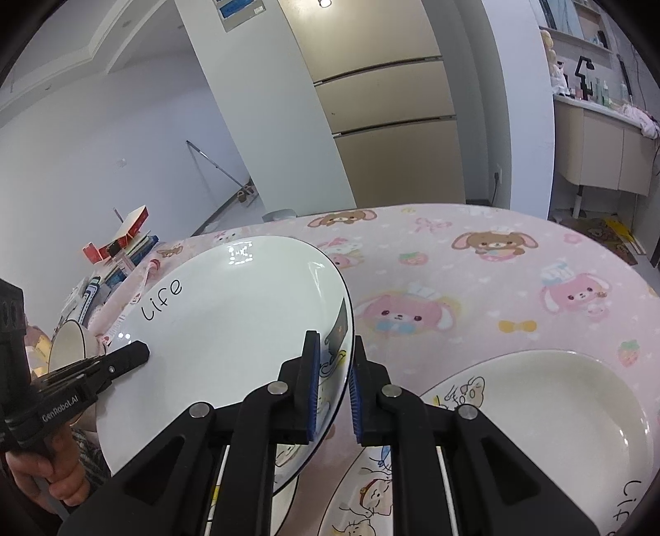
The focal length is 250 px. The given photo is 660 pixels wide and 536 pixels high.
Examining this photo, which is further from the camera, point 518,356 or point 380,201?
point 380,201

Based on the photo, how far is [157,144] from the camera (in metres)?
2.060

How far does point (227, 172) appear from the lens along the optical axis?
9.970 ft

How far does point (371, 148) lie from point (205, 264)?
0.948 m

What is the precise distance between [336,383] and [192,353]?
0.134 m

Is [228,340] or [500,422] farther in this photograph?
[228,340]

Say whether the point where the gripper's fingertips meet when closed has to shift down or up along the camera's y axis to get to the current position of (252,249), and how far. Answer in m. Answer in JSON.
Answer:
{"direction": "up", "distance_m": 0.058}

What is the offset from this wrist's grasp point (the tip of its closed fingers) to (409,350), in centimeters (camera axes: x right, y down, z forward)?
(5.8, 1.8, 4.4)

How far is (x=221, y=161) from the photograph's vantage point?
9.679 ft

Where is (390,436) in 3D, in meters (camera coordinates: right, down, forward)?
(0.018, 0.049, 0.064)

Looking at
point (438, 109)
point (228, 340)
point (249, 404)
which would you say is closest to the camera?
point (249, 404)

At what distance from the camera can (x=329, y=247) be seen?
308 mm

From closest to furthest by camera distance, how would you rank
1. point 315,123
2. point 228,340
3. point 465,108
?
point 228,340 → point 465,108 → point 315,123

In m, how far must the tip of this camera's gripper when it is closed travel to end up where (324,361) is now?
0.013

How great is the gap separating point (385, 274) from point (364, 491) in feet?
0.621

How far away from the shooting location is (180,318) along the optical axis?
0.193 metres

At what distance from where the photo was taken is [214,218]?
2947 mm

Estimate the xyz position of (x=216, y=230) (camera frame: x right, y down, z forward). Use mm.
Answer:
(-1260, -506, 2627)

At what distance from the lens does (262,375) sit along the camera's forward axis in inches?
5.76

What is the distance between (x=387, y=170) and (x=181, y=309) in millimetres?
1009

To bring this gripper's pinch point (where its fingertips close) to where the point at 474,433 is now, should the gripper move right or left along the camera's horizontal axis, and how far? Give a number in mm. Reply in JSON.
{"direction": "right", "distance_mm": 41}

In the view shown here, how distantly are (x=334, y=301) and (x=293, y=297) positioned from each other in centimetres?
4.2

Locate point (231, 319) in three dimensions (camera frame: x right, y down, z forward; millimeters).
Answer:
(-74, 34, 182)

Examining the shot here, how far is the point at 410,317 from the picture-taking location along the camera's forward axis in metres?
0.196

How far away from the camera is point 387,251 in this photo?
0.267 metres

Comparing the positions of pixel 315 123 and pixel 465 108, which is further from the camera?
pixel 315 123

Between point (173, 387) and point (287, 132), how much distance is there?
1731 mm
